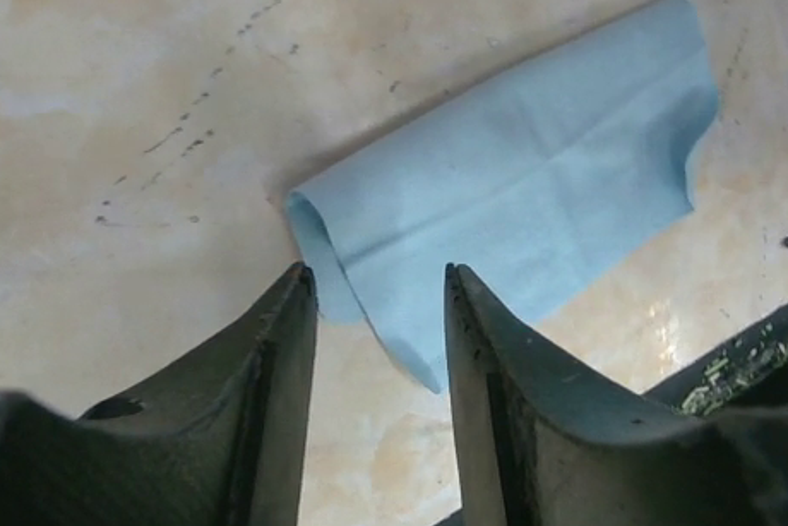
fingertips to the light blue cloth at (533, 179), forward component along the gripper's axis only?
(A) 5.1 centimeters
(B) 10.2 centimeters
(A) 5.1 centimeters
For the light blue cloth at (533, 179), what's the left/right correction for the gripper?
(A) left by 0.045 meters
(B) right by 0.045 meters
(B) right by 0.045 meters
